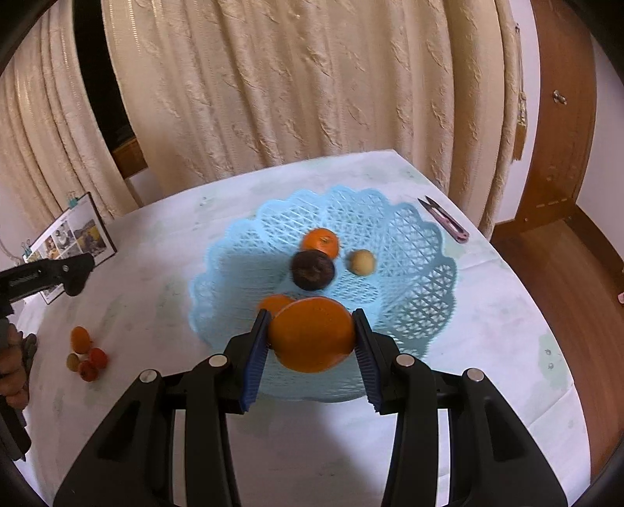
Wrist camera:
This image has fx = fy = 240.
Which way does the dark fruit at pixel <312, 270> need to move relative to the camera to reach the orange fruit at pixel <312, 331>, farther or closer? Closer.
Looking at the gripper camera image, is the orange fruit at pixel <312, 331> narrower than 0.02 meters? No.
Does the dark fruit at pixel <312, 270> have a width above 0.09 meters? No.
